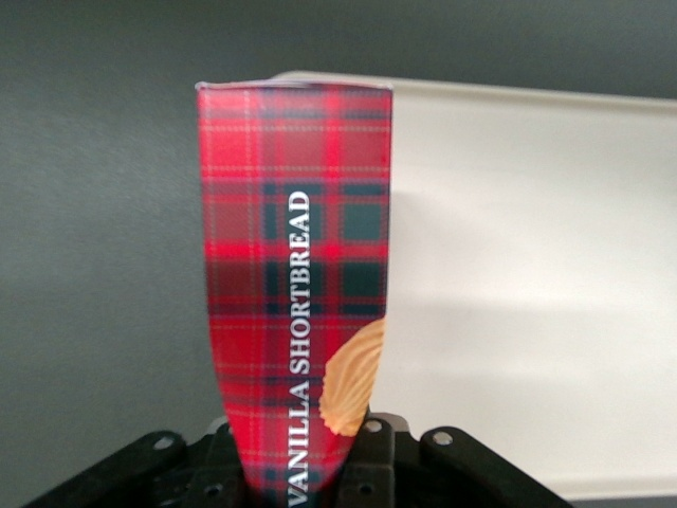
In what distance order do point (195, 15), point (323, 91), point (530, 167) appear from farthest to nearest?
point (530, 167)
point (195, 15)
point (323, 91)

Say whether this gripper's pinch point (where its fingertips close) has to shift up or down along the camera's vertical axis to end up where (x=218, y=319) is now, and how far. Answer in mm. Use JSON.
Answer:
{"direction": "up", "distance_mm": 39}

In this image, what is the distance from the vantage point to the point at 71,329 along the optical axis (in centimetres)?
24.1

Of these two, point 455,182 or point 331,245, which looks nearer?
point 331,245

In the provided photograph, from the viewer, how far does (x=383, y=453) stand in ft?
0.332

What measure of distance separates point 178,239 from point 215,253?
0.169 m

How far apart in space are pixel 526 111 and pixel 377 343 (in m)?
0.235

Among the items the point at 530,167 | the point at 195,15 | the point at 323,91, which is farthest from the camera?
the point at 530,167

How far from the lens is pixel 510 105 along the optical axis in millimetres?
266

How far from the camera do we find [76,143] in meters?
0.237

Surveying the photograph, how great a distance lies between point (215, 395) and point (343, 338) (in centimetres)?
18.7

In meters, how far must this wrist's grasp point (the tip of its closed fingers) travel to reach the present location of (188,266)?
0.126

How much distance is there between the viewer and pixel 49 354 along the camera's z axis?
0.240 m

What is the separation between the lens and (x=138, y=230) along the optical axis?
0.798ft

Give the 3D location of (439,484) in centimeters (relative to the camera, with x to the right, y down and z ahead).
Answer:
(2.5, 5.6, 10.2)

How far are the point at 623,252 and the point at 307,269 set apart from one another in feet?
0.904

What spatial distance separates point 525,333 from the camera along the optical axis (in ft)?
0.899

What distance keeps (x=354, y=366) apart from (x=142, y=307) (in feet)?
0.629

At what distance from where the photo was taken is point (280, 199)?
3.58 inches

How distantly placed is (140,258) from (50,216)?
0.182ft

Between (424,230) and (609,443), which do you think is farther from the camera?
(609,443)

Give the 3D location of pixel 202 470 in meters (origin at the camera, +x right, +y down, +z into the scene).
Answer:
(-0.031, 0.048, 0.092)

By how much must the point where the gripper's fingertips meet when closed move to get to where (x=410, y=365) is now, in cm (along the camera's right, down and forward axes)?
(5.7, 1.6, 10.2)

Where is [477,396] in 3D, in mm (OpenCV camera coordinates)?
(91, 91, 272)

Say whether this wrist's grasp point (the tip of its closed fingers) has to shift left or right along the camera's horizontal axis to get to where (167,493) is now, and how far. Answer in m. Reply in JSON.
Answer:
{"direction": "left", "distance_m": 0.032}

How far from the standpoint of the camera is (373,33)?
255mm

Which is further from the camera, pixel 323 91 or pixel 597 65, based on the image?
pixel 597 65
